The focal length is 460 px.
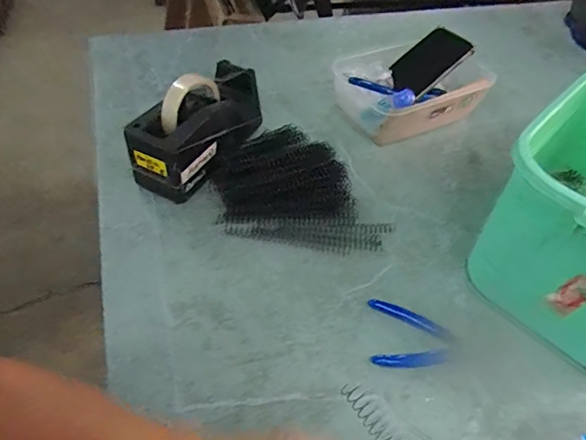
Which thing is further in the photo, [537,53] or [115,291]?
[537,53]

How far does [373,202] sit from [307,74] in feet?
1.09

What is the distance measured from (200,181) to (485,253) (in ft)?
1.18

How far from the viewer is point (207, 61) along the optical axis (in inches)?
36.37

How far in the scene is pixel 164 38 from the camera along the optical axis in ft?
2.98

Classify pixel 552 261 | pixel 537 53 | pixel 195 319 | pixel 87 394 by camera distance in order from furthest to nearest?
pixel 537 53 → pixel 195 319 → pixel 552 261 → pixel 87 394

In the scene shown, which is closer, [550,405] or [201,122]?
[550,405]

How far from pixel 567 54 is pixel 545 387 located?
0.75 m

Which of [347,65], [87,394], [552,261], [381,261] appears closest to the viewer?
[87,394]

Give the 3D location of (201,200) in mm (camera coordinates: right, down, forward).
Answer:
(-118, -25, 595)

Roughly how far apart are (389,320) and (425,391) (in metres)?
0.08

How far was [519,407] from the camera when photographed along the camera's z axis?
0.45 metres

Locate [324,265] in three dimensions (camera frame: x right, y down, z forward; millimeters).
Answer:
(38, 54, 555)

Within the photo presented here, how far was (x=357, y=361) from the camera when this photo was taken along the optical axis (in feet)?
1.54

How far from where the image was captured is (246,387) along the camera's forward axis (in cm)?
44.8

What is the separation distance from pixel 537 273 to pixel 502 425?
0.492 ft

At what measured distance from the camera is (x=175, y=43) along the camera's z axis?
0.91 meters

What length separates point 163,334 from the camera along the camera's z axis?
19.02 inches

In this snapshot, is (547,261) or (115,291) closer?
(547,261)

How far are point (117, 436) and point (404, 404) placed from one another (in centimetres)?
26.3

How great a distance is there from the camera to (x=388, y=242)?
1.884 feet

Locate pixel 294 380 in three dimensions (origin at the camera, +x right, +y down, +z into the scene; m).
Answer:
(0.001, 0.158, 0.454)

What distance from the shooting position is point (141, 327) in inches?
19.13
